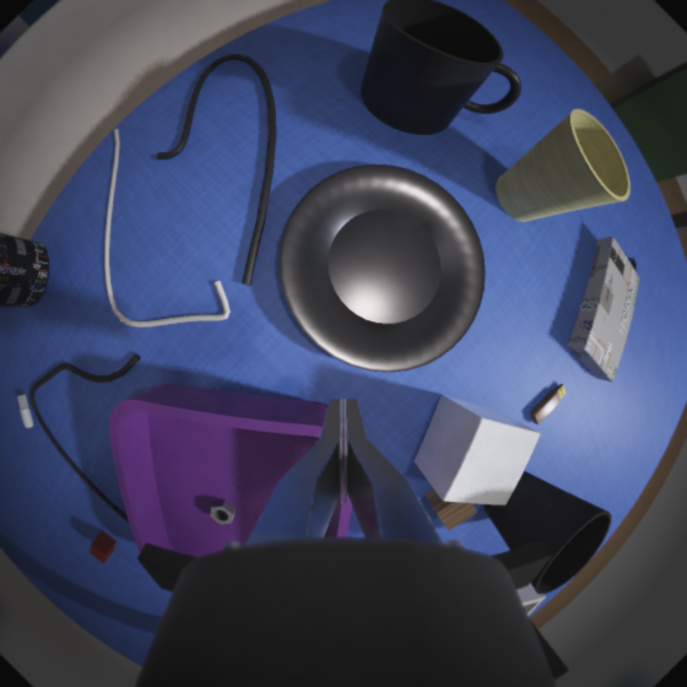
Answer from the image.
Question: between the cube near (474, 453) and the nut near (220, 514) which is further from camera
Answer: The nut.

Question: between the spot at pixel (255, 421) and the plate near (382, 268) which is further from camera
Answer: The plate near (382, 268).

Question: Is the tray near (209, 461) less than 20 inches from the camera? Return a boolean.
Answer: True

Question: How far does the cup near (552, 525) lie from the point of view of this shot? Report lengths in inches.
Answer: 5.7 inches.

